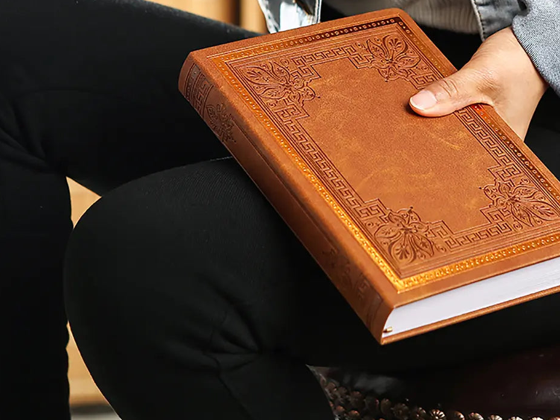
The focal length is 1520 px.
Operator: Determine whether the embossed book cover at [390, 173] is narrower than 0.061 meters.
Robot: no
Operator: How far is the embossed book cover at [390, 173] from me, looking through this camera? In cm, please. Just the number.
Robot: 90.3
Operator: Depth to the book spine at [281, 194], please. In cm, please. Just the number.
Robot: 90.0
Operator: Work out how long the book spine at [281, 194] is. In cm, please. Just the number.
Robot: 20.2
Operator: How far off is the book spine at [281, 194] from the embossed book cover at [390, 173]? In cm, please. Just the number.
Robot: 6.6
